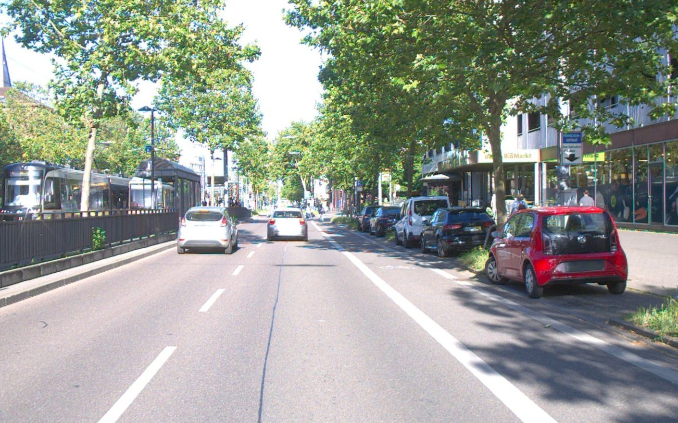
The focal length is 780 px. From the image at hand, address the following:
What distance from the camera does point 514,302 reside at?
12.3m

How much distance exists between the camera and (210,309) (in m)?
11.1

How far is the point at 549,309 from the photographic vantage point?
11.6 metres

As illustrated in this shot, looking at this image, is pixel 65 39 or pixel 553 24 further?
pixel 65 39

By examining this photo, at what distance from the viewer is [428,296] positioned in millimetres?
12920

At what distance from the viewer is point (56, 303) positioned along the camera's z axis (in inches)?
456

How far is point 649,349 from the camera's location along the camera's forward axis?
8.41 metres

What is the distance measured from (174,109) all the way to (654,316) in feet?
169

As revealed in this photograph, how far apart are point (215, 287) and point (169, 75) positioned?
9049 millimetres

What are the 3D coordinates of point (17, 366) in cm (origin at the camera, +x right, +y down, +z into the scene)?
(-300, 138, 714)

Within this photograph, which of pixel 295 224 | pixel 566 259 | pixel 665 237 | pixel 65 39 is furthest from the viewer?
pixel 295 224

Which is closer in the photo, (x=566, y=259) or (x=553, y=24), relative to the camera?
(x=566, y=259)

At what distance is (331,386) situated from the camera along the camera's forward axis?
6634mm

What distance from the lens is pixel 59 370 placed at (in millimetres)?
6968

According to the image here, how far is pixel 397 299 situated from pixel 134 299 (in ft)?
13.9

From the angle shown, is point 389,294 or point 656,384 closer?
point 656,384

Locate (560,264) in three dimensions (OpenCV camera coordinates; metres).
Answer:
(3.66, 0.84, 12.99)

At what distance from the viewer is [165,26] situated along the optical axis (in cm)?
1993

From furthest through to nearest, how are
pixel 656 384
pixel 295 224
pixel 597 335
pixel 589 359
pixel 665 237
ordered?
pixel 295 224, pixel 665 237, pixel 597 335, pixel 589 359, pixel 656 384

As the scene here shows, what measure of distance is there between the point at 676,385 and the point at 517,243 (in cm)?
746

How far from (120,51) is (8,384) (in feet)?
51.7

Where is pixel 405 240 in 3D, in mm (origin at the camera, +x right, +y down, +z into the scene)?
(2472, 1029, 28983)

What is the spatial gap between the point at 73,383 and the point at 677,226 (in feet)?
87.0
